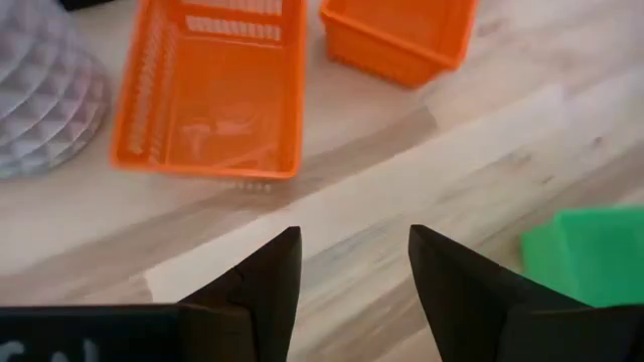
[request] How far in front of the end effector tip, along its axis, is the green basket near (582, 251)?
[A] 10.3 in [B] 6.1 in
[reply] B
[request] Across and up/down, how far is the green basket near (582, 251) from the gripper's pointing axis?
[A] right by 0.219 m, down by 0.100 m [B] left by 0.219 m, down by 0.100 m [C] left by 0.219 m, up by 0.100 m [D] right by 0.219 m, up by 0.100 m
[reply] A
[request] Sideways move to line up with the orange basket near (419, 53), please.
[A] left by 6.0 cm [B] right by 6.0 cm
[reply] B
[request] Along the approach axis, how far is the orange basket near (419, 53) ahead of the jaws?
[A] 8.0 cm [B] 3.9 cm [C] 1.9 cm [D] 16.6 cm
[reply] D
